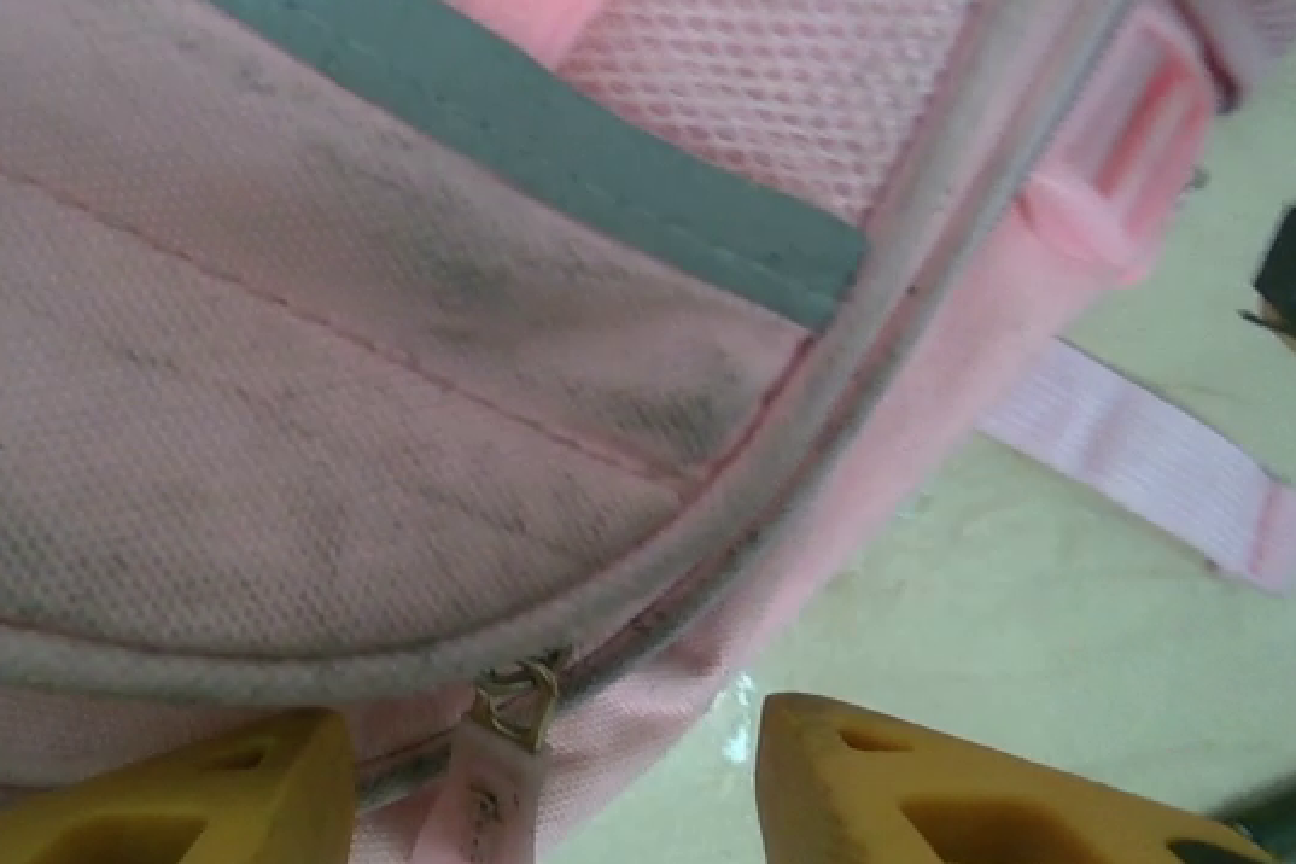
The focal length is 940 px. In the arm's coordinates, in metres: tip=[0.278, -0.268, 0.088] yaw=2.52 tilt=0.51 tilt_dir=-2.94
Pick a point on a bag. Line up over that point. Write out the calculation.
Bag: pixel (276, 331)
Where the gripper would land: (532, 726)
Gap right in the image ≈ -0.026 m
Gap up in the image ≈ 0.041 m
Image right, in the arm's axes = (cos(yaw), sin(yaw)) = (cos(2.52), sin(2.52)) = (-0.813, 0.582)
Image up, in the arm's axes = (-sin(yaw), cos(yaw)) = (-0.582, -0.813)
Move = gap right * image right + gap up * image up = -0.026 * (-0.813, 0.582) + 0.041 * (-0.582, -0.813) = (-0.003, -0.048) m
Goal = tip + move = (0.278, -0.268) + (-0.003, -0.048) = (0.275, -0.316) m
Distance to move = sqrt((-0.003)^2 + (-0.048)^2) = 0.048 m
Lined up before the move (within 0.02 m)? 0.048 >= 0.02, so no
